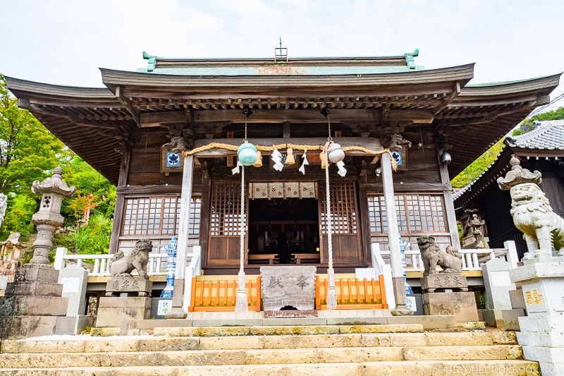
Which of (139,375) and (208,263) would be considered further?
(208,263)

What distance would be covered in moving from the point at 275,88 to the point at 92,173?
81.6 feet

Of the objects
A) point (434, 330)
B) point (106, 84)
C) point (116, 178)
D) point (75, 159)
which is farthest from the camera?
point (75, 159)

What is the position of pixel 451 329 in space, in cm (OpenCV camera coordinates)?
(303, 253, 631)

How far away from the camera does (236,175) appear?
10977mm

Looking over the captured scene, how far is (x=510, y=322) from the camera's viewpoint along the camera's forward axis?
5.30 metres

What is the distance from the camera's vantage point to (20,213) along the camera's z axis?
21.0 meters

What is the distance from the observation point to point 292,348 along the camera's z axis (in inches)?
193

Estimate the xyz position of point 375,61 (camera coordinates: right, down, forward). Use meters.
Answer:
(3.64, -4.95, 13.76)

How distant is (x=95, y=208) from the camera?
1059 inches

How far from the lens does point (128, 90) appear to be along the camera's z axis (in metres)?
7.76

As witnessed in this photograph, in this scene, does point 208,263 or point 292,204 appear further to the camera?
point 292,204

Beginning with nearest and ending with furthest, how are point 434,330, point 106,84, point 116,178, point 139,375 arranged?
point 139,375, point 434,330, point 106,84, point 116,178

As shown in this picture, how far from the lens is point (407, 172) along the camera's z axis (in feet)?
37.0

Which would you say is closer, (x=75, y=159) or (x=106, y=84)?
(x=106, y=84)

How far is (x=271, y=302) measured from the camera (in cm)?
738

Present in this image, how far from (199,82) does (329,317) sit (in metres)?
5.57

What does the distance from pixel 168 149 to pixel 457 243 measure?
902cm

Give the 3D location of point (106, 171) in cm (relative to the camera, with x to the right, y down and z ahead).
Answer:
(-686, -66, 1383)

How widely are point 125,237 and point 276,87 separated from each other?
6.57m

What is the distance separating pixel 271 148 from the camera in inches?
334

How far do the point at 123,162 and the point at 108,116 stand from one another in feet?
7.88

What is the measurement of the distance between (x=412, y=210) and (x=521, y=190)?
6022 millimetres
